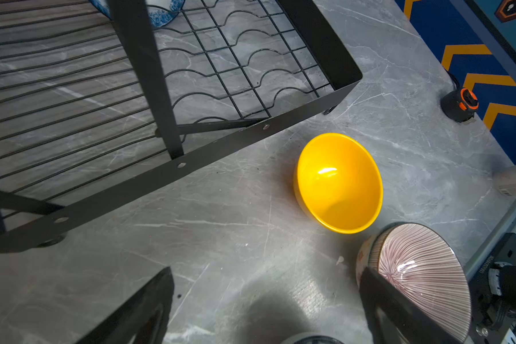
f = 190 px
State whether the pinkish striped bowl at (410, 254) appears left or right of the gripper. right
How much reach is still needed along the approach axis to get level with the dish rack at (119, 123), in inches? around 6.8 inches
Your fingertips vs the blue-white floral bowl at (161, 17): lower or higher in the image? lower
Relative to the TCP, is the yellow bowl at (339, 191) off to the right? yes
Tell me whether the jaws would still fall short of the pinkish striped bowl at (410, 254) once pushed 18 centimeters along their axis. no
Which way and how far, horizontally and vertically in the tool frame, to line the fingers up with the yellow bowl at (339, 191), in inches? 4.1 inches to the right and 2.5 inches down
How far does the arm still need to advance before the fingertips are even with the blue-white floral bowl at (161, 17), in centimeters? around 27.1 centimeters
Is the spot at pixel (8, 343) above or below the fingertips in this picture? below
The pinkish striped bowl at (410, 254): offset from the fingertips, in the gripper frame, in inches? 7.2 inches to the right, 4.5 inches down and 4.3 inches forward
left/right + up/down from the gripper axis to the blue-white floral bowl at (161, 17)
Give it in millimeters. 145 millimeters to the left and 144 millimeters up
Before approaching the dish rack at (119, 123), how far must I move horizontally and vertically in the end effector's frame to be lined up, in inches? 7.0 inches to the left and 1.1 inches up
